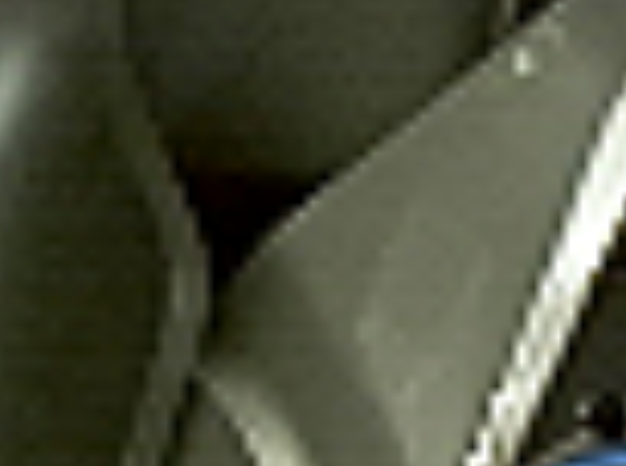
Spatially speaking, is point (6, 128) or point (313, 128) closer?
point (6, 128)

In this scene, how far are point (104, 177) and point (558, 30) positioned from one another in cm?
9.4

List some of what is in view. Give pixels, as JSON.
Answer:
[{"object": "blue cable", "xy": [607, 459]}]

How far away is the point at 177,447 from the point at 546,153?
9.8 cm

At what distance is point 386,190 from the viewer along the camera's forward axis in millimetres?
230

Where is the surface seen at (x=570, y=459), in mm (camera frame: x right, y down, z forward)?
(46, 41, 201)

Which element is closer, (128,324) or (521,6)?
(128,324)

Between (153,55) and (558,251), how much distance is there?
0.133m

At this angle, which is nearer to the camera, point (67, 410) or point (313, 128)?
point (67, 410)

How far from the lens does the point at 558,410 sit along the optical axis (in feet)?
0.699

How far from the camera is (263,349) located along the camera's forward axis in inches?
9.30

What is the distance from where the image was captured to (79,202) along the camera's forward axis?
23.4 centimetres

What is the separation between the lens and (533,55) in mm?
220

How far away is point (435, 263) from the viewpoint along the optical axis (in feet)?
0.725

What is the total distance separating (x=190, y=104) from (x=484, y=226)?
0.118 meters

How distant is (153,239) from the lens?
0.754ft

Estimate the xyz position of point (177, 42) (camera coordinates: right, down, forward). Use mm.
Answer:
(-37, -50, 301)

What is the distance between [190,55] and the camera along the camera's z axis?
0.305m
